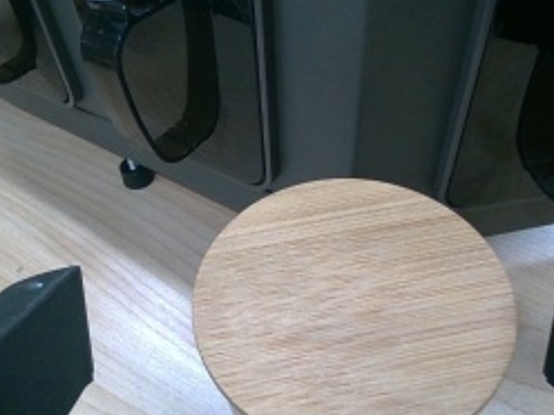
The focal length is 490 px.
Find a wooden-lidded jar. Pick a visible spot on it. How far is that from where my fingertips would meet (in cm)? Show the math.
Where the fingertips would meet: pixel (314, 289), depth ≈ 11.2 cm
Wooden-lidded jar: pixel (354, 309), depth ≈ 9.7 cm
Forward = object depth - fingertip depth = 9.7 - 11.2 = -1.5 cm
Right of the fingertips ≈ 0.7 cm
Down from the fingertips ≈ 0.3 cm
Distance = sqrt(forward^2 + right^2 + down^2) = sqrt((-1.5)^2 + 0.7^2 + 0.3^2) = 1.7 cm
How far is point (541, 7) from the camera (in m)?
0.116
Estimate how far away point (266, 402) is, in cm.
8.6
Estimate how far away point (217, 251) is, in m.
0.108
